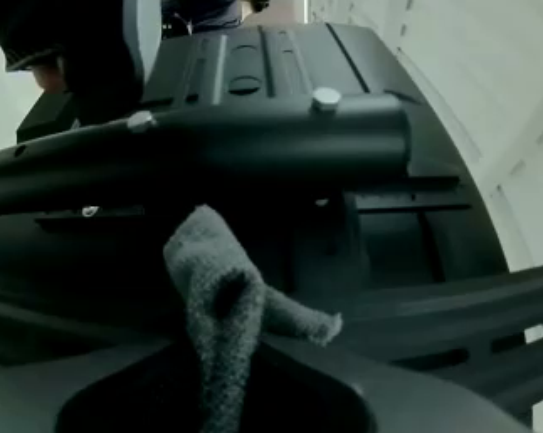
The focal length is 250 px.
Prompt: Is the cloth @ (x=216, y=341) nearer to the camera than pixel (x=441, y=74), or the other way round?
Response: the cloth @ (x=216, y=341)

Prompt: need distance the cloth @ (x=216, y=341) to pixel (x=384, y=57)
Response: 52.8 cm

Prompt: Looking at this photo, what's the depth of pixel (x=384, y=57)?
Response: 41.6 cm

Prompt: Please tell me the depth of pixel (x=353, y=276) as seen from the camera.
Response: 12.7 cm

